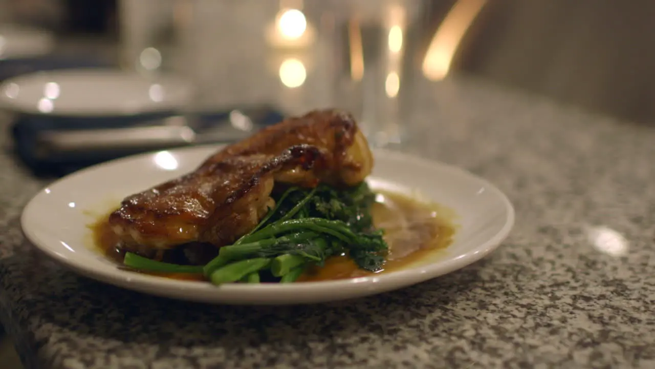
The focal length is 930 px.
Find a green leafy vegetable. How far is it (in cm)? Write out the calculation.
Pixel: (299, 238)
Edges: (126, 263), (371, 218)
Size in pixels = sqrt((371 - 126)^2 + (263 - 218)^2) = 249 px
Real size: about 13.4 cm
Distance = focal length * real size / size in pixels = 930 * 13.4 / 249 = 50.0 cm
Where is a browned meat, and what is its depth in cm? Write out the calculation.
Pixel: (243, 183)
Edges: (119, 236), (361, 134)
Size in pixels = sqrt((361 - 119)^2 + (236 - 134)^2) = 263 px
Real size: about 14.2 cm
Distance = focal length * real size / size in pixels = 930 * 14.2 / 263 = 50.2 cm
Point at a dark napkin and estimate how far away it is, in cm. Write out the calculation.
Pixel: (84, 158)
Edges: (13, 148), (282, 115)
Size in pixels = sqrt((282 - 13)^2 + (148 - 115)^2) = 271 px
Real size: about 20.3 cm
Distance = focal length * real size / size in pixels = 930 * 20.3 / 271 = 69.7 cm
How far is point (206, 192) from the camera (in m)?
0.499
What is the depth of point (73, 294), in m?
0.473
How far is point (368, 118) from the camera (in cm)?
85.2
